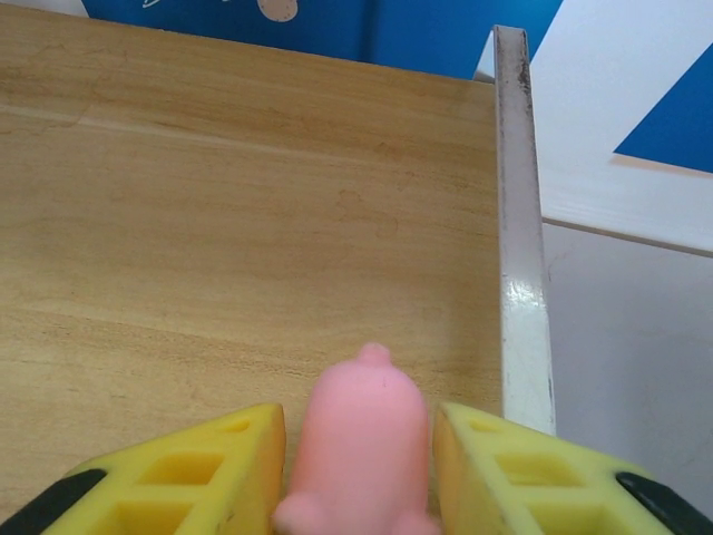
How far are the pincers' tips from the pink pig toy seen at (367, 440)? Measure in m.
My estimate: 0.007 metres.

